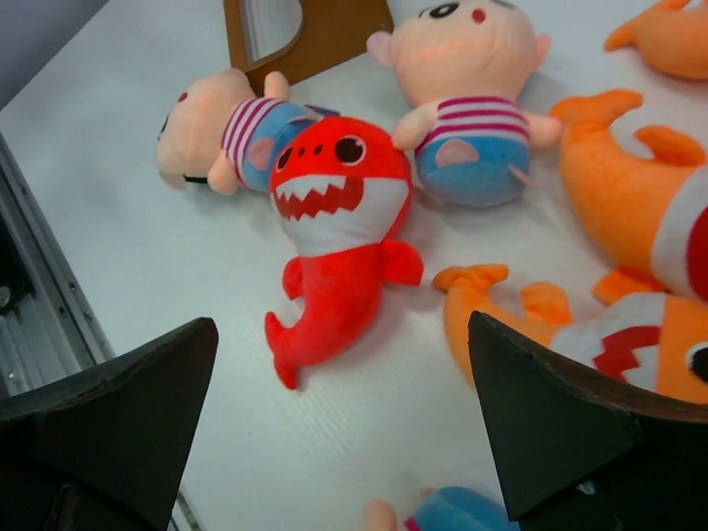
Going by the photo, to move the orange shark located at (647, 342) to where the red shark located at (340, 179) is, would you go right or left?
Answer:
left
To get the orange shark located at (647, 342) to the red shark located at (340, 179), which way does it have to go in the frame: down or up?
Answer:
up
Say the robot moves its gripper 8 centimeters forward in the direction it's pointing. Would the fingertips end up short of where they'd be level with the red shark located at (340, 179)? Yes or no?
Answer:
yes
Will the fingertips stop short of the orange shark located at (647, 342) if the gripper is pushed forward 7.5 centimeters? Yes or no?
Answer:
no
